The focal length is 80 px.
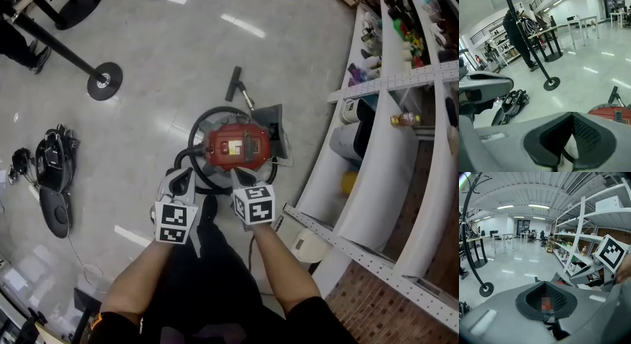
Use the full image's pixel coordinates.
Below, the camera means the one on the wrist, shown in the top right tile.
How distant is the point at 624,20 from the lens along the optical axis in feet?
4.914

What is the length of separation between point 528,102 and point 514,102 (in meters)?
0.213

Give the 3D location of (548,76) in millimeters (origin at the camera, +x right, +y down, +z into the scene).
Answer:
(43, -137, 1176)

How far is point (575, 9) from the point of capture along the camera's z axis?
3.352 meters

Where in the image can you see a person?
(514, 28)

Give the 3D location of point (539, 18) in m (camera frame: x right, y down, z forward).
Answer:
(-0.901, -5.684, 5.273)

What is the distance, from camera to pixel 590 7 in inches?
105.78

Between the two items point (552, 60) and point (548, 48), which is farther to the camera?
point (548, 48)

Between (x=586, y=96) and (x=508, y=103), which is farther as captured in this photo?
(x=508, y=103)

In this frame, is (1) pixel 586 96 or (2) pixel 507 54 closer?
(1) pixel 586 96

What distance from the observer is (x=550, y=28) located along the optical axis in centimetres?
126.5

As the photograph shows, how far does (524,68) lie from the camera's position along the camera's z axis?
2.345 m

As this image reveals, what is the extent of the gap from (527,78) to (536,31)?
1.025 meters

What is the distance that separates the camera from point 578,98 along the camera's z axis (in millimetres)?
852

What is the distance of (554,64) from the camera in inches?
66.54

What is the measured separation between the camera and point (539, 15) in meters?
5.232

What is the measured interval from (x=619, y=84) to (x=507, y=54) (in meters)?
4.763

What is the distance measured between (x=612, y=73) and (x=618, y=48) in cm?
96.4
